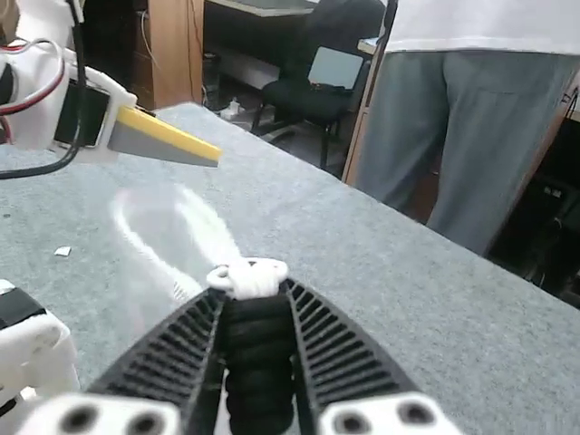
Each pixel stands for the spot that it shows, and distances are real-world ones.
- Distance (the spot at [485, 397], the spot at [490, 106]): 569 millimetres
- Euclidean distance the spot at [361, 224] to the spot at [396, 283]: 111 millimetres
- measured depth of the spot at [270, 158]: 695 millimetres
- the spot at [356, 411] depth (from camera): 78 millimetres
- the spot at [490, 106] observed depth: 769 millimetres
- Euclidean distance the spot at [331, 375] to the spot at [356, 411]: 12 millimetres
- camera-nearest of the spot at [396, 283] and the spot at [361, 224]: The spot at [396, 283]
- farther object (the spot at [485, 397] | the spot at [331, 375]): The spot at [485, 397]
